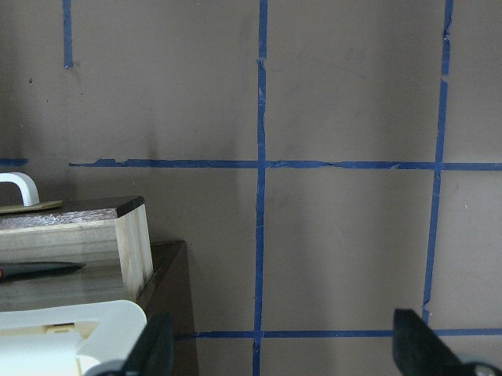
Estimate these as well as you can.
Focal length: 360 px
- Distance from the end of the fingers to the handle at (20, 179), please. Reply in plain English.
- 31.9cm from the fingertips.
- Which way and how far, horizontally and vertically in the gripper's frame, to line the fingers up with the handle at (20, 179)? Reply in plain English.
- Move 24.2cm to the left and 4.8cm up.
